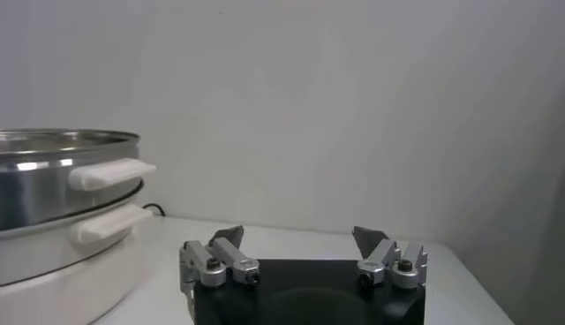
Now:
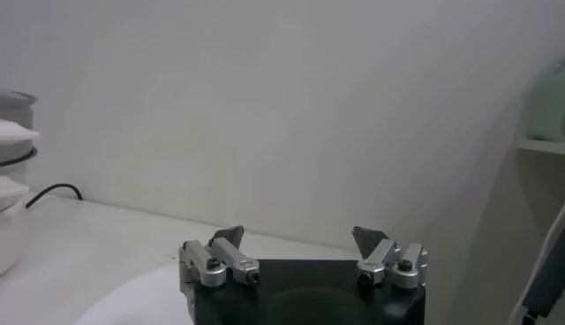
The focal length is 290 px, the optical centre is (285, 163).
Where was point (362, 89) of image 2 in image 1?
[415, 86]
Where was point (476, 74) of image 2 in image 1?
[535, 54]
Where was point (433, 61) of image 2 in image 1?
[486, 48]
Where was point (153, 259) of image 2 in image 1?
hidden
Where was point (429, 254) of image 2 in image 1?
[501, 240]
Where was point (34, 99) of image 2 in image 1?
[138, 138]
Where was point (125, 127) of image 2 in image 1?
[196, 148]
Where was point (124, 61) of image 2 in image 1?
[189, 89]
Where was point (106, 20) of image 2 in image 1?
[171, 56]
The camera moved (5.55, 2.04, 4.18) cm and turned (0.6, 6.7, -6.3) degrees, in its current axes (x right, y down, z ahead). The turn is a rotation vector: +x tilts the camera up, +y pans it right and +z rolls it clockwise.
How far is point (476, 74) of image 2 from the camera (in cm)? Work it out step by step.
Same point in image 1: (535, 54)
Lens distortion: small
With the camera's turn undone = (535, 54) rotated by (-0.6, -6.7, 6.3) degrees = (489, 91)
Parallax in y = 91 - 74 = 17 px
Pixels from centre = 91 - 163 = -72 px
Depth = (focal length * move down - pixels from centre * move ahead) / parallax = (290 * 2.04 - (-72) * 4.18) / 17 = (591.6 - (-300.96)) / 17 = 892.56 / 17 = 52.5 cm
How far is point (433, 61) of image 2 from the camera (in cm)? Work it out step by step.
Same point in image 1: (486, 48)
Lens distortion: small
With the camera's turn undone = (486, 48) rotated by (-0.6, -6.7, 6.3) degrees = (449, 79)
Parallax in y = 79 - 61 = 18 px
Pixels from centre = 79 - 163 = -84 px
Depth = (focal length * move down - pixels from centre * move ahead) / parallax = (290 * 2.04 - (-84) * 4.18) / 18 = (591.6 - (-351.12)) / 18 = 942.72 / 18 = 52.4 cm
